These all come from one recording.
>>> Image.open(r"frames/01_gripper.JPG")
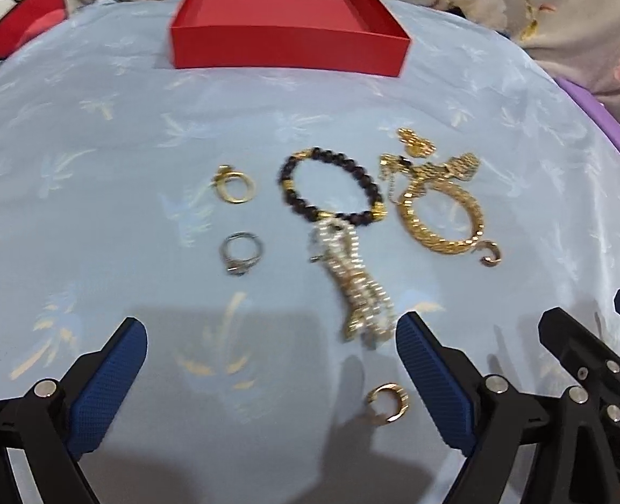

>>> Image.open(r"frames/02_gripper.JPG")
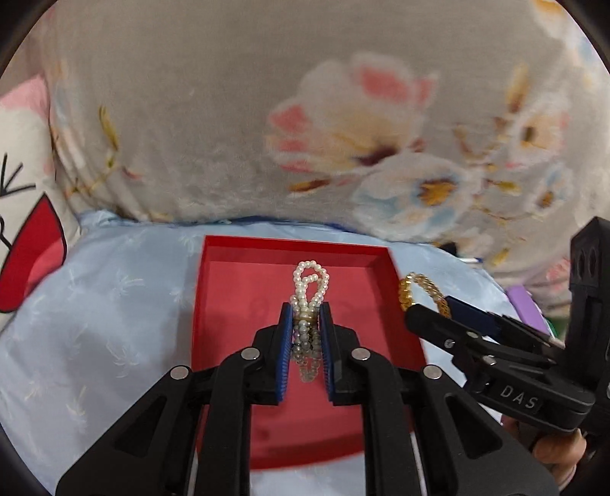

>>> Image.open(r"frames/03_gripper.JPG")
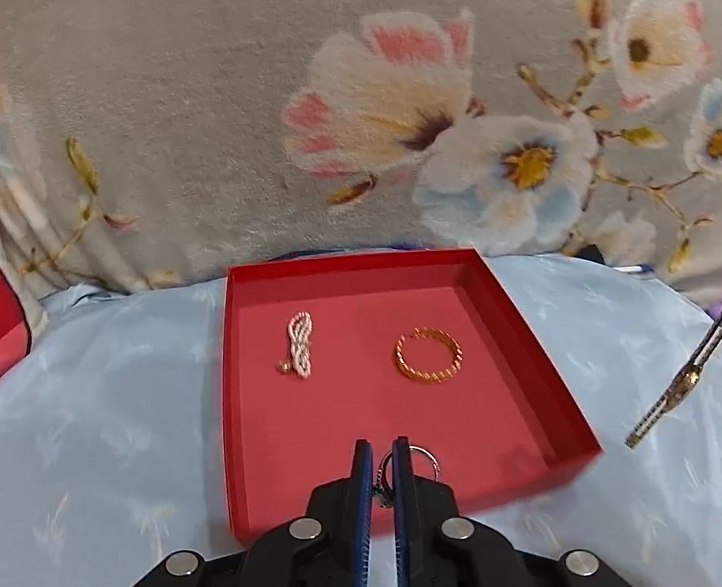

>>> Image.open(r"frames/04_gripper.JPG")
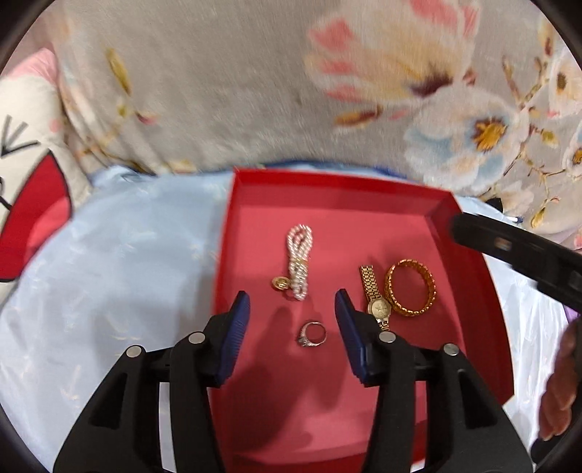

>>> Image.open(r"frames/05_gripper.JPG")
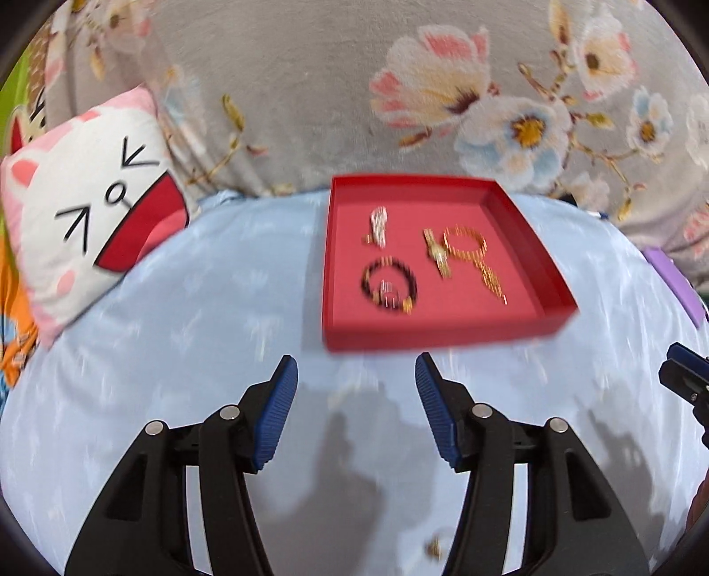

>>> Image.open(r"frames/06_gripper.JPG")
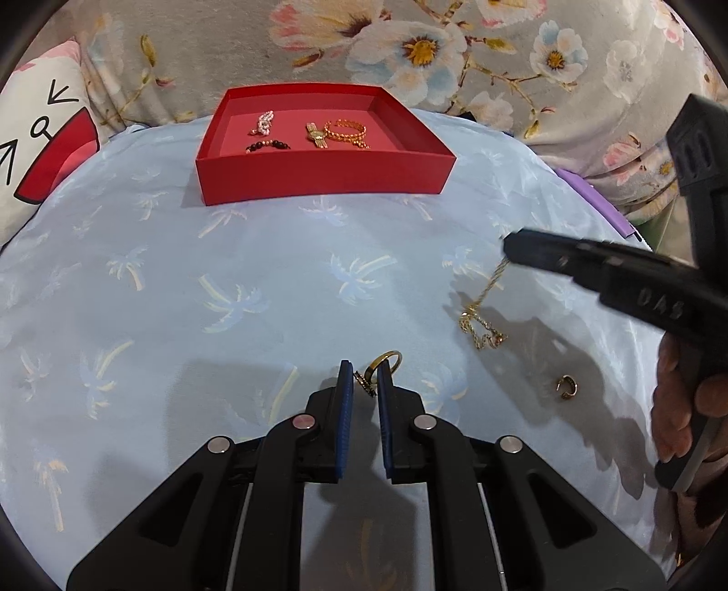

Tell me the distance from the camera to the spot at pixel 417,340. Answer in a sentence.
The picture puts the spot at pixel 417,340 at a depth of 15.5cm.
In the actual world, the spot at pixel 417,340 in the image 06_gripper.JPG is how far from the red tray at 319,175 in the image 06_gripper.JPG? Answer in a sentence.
Between the spot at pixel 417,340 in the image 06_gripper.JPG and the red tray at 319,175 in the image 06_gripper.JPG, the distance is 16.1cm.
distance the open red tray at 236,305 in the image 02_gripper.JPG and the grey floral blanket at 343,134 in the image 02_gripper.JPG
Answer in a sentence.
Taking depth into account, the open red tray at 236,305 in the image 02_gripper.JPG and the grey floral blanket at 343,134 in the image 02_gripper.JPG are 23.3cm apart.
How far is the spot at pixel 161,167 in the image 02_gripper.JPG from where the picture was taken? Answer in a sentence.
From the lens, the spot at pixel 161,167 in the image 02_gripper.JPG is about 25.7cm away.
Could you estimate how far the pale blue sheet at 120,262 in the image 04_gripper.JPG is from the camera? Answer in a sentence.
The z-distance from the camera to the pale blue sheet at 120,262 in the image 04_gripper.JPG is 17.2cm.
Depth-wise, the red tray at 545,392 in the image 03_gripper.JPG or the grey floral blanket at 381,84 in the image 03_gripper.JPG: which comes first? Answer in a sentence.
From the camera's viewpoint, the closer of the red tray at 545,392 in the image 03_gripper.JPG and the grey floral blanket at 381,84 in the image 03_gripper.JPG is the red tray.
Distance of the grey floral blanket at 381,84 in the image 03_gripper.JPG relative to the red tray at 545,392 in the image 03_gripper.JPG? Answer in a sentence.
distance from the red tray at 545,392 in the image 03_gripper.JPG to the grey floral blanket at 381,84 in the image 03_gripper.JPG is roughly 30.2cm
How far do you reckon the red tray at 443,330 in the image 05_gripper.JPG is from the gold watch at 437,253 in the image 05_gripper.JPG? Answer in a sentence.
distance from the red tray at 443,330 in the image 05_gripper.JPG to the gold watch at 437,253 in the image 05_gripper.JPG is roughly 12.7cm
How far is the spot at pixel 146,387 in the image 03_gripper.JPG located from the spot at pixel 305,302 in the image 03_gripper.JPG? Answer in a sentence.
Measured in 3D, the distance from the spot at pixel 146,387 in the image 03_gripper.JPG to the spot at pixel 305,302 in the image 03_gripper.JPG is 17.0cm.
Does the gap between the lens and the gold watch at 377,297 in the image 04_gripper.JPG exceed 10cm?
yes
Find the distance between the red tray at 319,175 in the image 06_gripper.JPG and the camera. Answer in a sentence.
The red tray at 319,175 in the image 06_gripper.JPG appears at a camera distance of 22.3cm.
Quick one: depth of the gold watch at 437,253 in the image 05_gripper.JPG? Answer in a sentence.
By my estimate, the gold watch at 437,253 in the image 05_gripper.JPG is 30.2cm from the camera.
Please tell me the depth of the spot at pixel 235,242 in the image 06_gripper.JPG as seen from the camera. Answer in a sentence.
Looking through the camera, the spot at pixel 235,242 in the image 06_gripper.JPG is about 18.3cm away.
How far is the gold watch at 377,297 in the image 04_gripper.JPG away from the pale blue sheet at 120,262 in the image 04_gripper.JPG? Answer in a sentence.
The vector from the gold watch at 377,297 in the image 04_gripper.JPG to the pale blue sheet at 120,262 in the image 04_gripper.JPG has a length of 24.3cm.
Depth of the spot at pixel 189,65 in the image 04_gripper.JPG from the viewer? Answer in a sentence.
The range from the camera to the spot at pixel 189,65 in the image 04_gripper.JPG is 16.3cm.
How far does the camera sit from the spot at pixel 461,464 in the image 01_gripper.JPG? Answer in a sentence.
The camera is separated from the spot at pixel 461,464 in the image 01_gripper.JPG by 11.6cm.
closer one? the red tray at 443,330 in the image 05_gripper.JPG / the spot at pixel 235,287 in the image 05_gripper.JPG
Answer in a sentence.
Of the red tray at 443,330 in the image 05_gripper.JPG and the spot at pixel 235,287 in the image 05_gripper.JPG, the camera is closer to the red tray at 443,330 in the image 05_gripper.JPG.
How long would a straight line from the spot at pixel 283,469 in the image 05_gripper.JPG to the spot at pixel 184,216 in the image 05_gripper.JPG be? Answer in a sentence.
The real-world distance between the spot at pixel 283,469 in the image 05_gripper.JPG and the spot at pixel 184,216 in the image 05_gripper.JPG is approximately 39.1cm.
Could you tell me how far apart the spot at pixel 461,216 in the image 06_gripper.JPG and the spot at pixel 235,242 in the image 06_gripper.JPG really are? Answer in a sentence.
The distance from the spot at pixel 461,216 in the image 06_gripper.JPG to the spot at pixel 235,242 in the image 06_gripper.JPG is 20.6cm.
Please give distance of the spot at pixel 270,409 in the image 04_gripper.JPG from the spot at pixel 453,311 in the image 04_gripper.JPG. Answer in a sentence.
The segment joining the spot at pixel 270,409 in the image 04_gripper.JPG and the spot at pixel 453,311 in the image 04_gripper.JPG has a length of 19.4cm.
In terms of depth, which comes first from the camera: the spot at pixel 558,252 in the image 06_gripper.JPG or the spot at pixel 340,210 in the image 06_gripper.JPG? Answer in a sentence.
Of the spot at pixel 558,252 in the image 06_gripper.JPG and the spot at pixel 340,210 in the image 06_gripper.JPG, the one in front from the camera's view is the spot at pixel 558,252 in the image 06_gripper.JPG.
